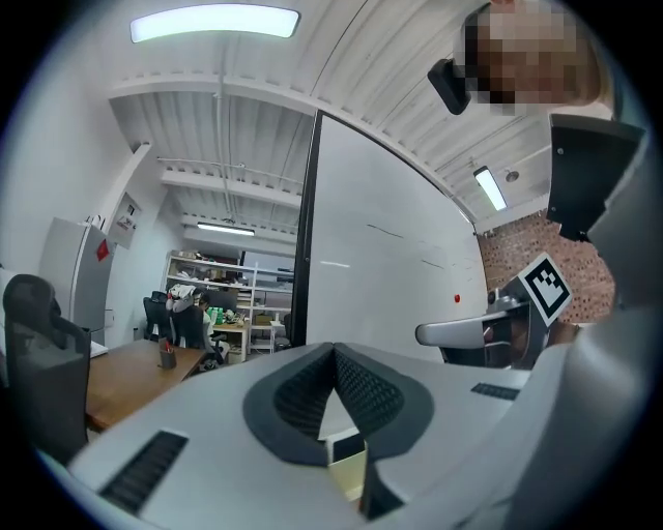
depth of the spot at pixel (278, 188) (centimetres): 257
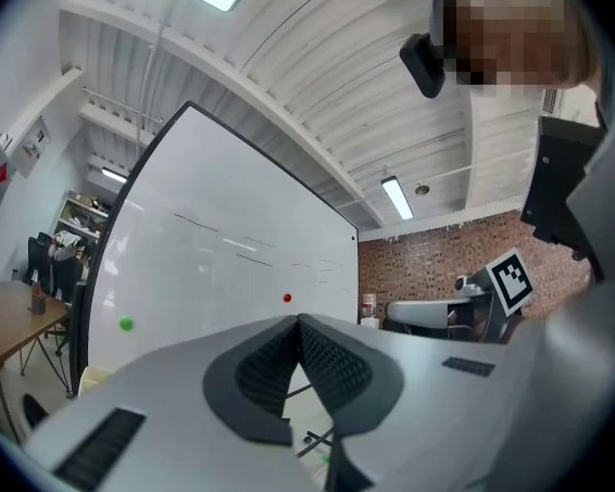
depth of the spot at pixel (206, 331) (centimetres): 39
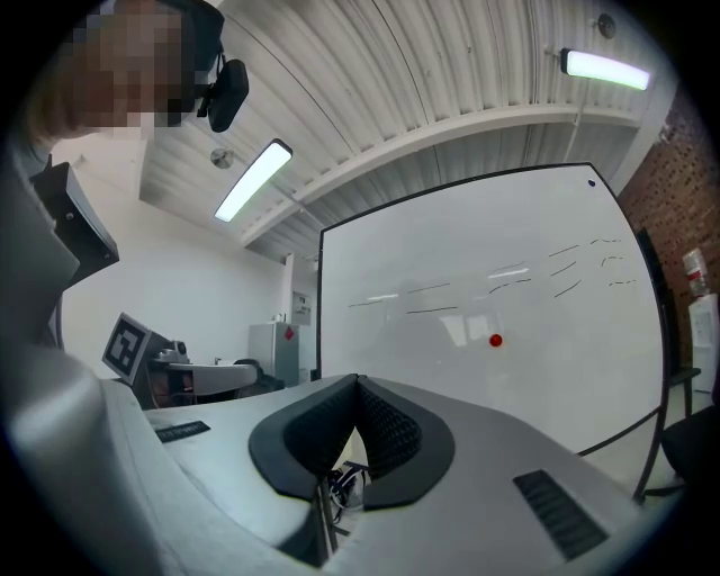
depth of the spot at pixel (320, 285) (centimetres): 71
